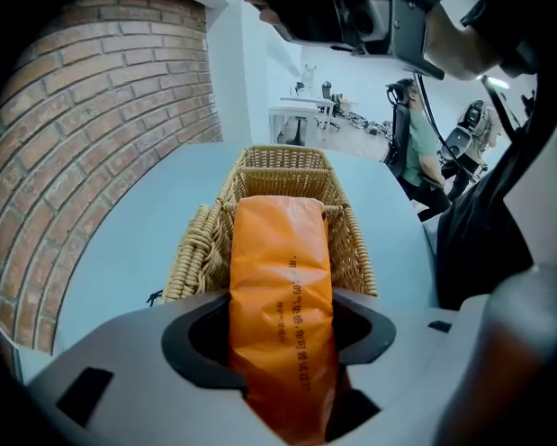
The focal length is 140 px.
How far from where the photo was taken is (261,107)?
2.429 feet

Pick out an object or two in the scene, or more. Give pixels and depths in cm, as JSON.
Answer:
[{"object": "open wicker holder", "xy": [285, 168], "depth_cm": 16.0}, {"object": "orange tissue pack", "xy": [280, 286], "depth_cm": 8.3}]

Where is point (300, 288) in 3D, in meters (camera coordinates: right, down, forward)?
(0.015, 0.043, 0.082)

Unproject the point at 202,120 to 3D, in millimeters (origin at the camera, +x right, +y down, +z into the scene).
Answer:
(-380, -508, 524)

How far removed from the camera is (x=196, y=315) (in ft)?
0.203

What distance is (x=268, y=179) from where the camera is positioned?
6.64 inches

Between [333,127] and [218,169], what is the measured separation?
3227 millimetres

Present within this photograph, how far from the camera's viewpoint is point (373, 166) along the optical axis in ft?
1.135

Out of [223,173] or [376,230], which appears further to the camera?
[223,173]

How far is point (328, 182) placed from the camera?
6.17 inches

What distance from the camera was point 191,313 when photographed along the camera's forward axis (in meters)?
0.063

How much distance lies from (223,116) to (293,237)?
2.891ft

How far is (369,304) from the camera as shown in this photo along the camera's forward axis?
0.229 ft

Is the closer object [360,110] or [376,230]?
[376,230]

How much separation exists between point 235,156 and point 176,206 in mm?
218

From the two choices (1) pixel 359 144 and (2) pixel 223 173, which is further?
(1) pixel 359 144

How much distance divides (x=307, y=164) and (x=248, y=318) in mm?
214

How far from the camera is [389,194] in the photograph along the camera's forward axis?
27.0 centimetres
